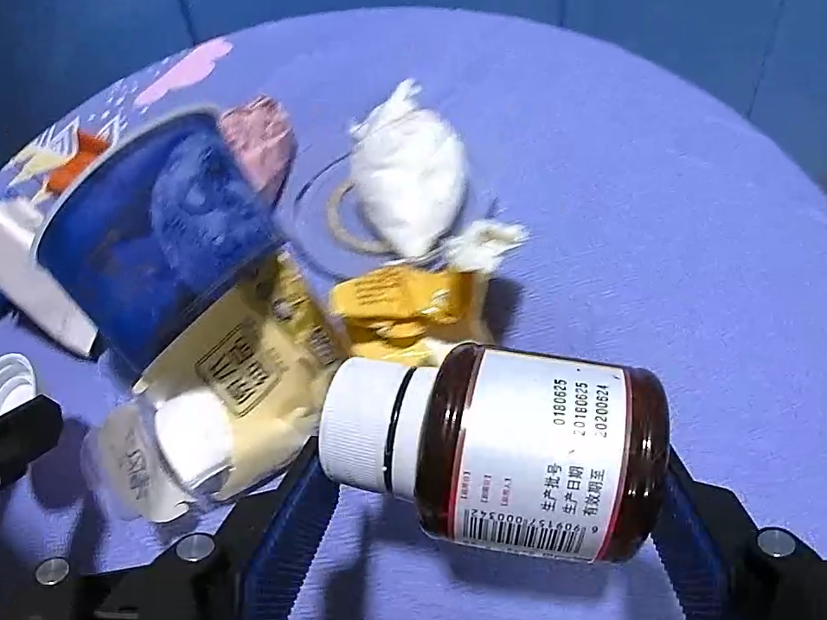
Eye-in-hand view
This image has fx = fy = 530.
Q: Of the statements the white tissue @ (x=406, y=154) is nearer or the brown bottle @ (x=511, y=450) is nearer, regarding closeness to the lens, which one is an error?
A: the white tissue is nearer
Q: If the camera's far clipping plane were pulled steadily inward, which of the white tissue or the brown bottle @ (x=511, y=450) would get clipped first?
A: the white tissue
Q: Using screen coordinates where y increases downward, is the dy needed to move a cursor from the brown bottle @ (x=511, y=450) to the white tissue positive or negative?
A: negative
